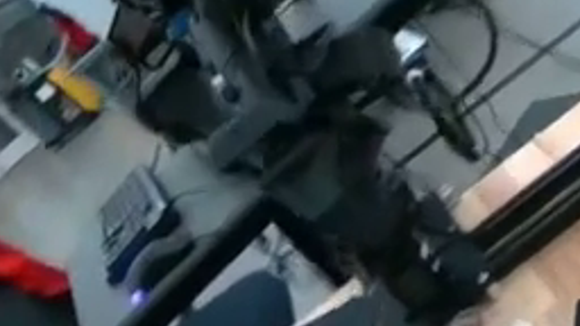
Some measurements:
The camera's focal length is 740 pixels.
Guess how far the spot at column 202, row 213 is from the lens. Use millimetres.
1182
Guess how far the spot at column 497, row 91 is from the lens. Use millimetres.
2953
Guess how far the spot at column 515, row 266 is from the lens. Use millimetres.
660
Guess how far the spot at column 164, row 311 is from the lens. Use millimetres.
1076
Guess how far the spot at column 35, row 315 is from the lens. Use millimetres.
1553
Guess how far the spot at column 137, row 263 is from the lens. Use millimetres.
1102
